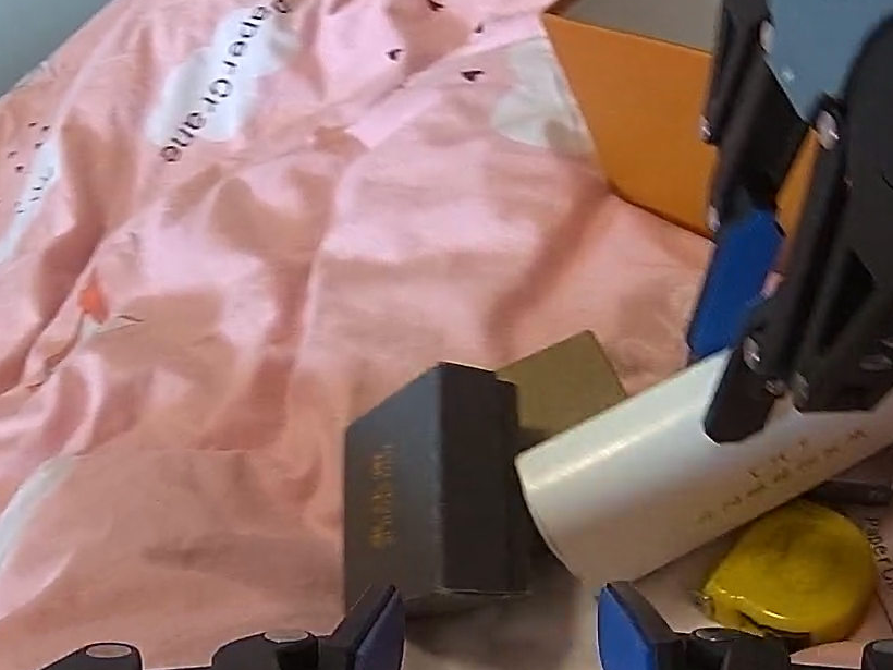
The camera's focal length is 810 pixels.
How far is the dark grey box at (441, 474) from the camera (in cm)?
23.6
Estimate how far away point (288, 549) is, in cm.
29.0
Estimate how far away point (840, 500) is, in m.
0.248
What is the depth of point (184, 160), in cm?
55.2
